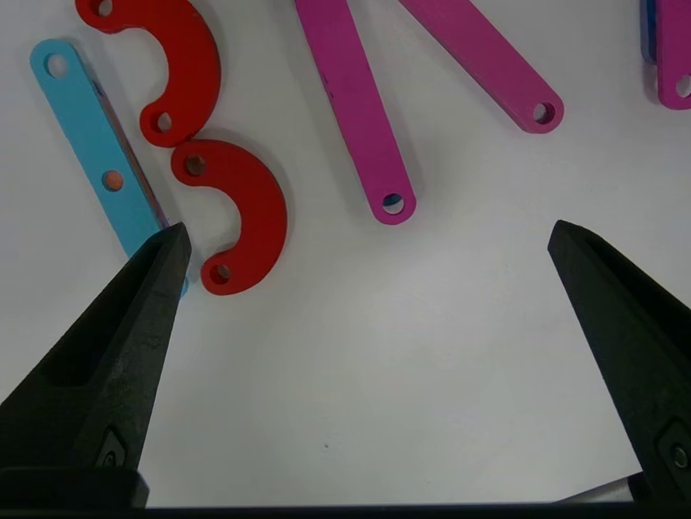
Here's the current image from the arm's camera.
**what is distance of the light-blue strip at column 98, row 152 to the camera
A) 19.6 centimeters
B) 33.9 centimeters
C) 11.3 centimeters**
A

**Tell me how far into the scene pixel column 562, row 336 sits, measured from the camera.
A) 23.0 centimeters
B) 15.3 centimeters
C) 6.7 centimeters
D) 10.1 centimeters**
A

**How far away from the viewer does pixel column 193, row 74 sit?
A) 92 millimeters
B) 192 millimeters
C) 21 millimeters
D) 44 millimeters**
B

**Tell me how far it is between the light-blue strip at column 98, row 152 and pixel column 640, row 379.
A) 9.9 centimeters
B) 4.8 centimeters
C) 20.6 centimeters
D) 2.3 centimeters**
C

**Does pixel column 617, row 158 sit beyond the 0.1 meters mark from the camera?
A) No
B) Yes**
B

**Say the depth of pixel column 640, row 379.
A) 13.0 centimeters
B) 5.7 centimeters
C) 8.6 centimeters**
C

